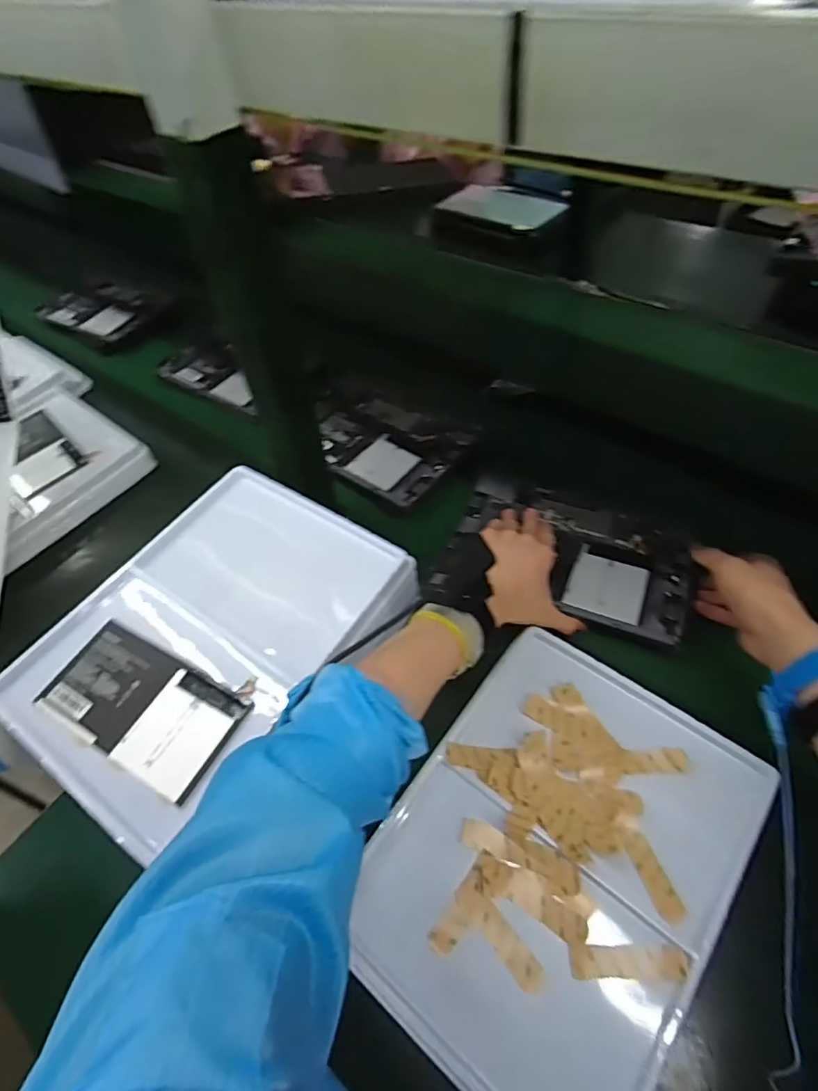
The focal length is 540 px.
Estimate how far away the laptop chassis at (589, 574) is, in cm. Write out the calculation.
Edge pixels: (460, 521), (693, 601)
Physical span ≈ 27.7 cm
Span in pixels = √((693 − 460)² + (601 − 521)²) = 246 px
Depth = focal length × physical span ÷ span in pixels = 540 × 27.7 ÷ 246 = 60.8 cm
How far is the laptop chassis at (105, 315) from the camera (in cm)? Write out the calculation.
Edge pixels: (53, 328), (167, 298)
Physical span ≈ 22.8 cm
Span in pixels = √((167 − 53)² + (328 − 298)²) = 118 px
Depth = focal length × physical span ÷ span in pixels = 540 × 22.8 ÷ 118 = 104.3 cm
